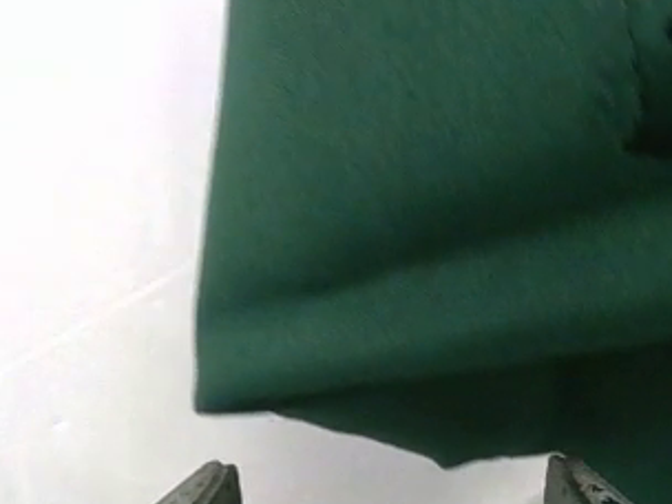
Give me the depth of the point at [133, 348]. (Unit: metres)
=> It's roughly 0.476 metres from the lens.
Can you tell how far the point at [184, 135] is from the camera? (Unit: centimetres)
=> Roughly 46.3 centimetres.
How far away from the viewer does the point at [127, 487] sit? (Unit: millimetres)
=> Maybe 492 millimetres.
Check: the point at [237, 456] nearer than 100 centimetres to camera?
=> Yes.
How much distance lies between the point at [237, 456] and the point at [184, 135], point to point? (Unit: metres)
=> ~0.172 metres
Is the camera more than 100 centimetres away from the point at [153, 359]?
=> No.
